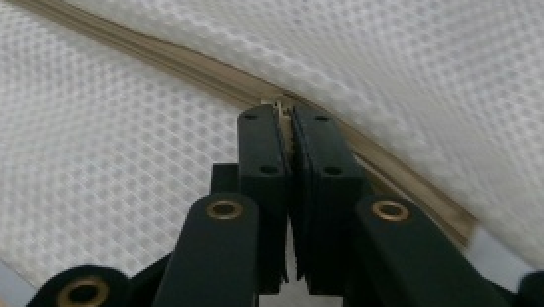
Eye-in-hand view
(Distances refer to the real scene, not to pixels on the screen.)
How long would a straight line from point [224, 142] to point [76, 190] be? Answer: 4.2 cm
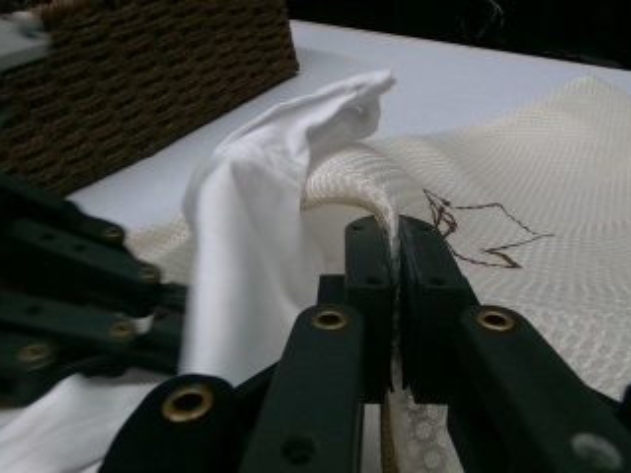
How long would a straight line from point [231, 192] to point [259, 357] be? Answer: 5.8 cm
